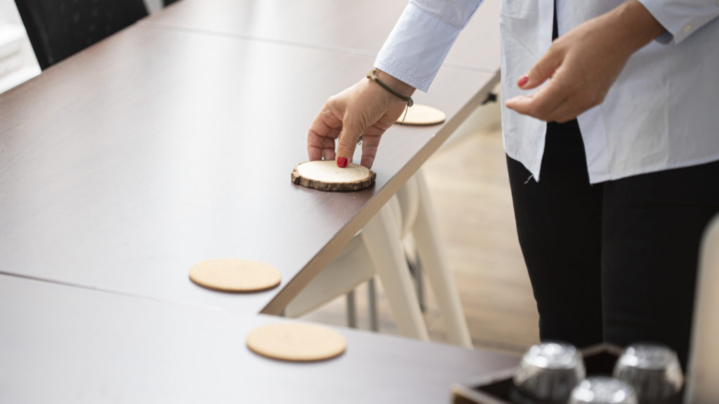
Of the wooden coaster @ (296, 342) and the beaded bracelet, the bigger one in real life is the wooden coaster.
Along the camera's viewing axis, the beaded bracelet is 162 centimeters out.
